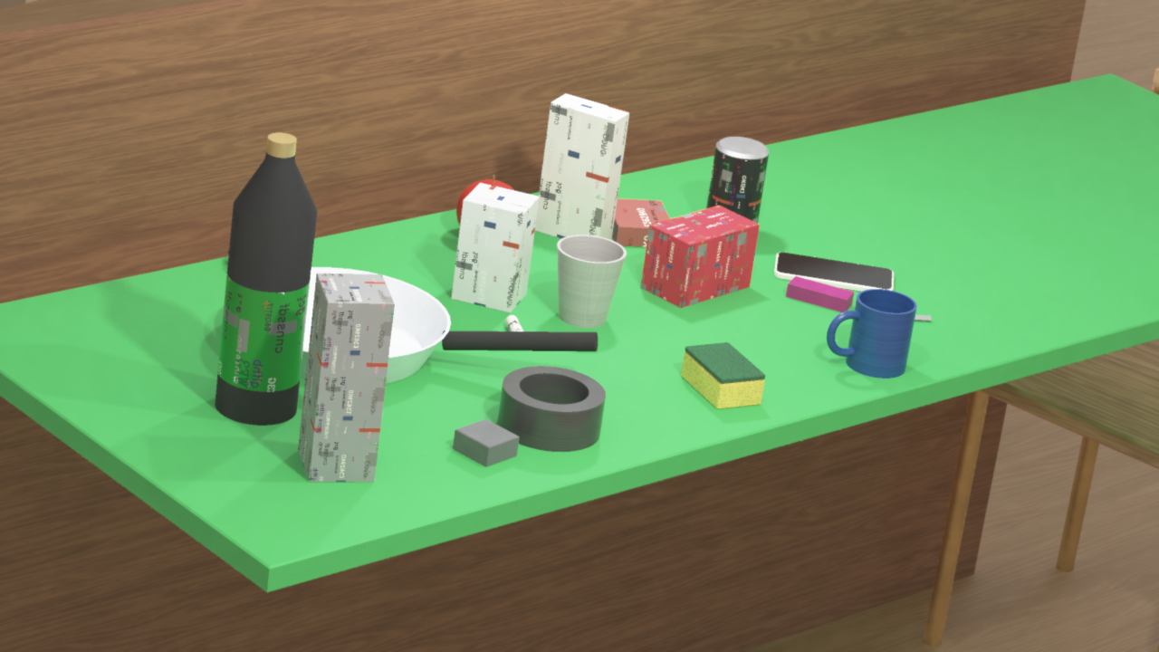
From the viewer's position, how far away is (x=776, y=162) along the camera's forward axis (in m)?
4.611

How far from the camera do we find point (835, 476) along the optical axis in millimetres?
5189

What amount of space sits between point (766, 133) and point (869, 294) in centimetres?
77.0

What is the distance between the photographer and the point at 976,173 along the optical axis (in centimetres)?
466.8

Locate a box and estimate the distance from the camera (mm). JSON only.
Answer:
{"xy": [636, 220], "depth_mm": 4297}

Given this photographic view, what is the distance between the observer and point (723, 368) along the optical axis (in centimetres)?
390.3

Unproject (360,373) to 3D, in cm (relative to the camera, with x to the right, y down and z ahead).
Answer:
(-22.3, 4.8, 356.7)

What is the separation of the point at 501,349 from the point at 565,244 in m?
0.233

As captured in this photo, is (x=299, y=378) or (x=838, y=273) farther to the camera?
(x=838, y=273)

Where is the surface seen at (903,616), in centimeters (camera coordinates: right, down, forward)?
(49.7, 44.5, 537.1)

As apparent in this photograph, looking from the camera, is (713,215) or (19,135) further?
(713,215)

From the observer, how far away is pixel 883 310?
13.330 ft

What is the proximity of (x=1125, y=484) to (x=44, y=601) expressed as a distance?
2.284m

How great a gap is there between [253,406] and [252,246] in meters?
0.181

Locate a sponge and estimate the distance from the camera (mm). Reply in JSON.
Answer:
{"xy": [723, 375], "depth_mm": 3886}

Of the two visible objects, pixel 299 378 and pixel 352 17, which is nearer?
pixel 299 378

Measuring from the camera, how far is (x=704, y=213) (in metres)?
4.195

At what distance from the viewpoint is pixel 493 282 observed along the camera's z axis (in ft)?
13.292

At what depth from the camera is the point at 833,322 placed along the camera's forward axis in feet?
13.131
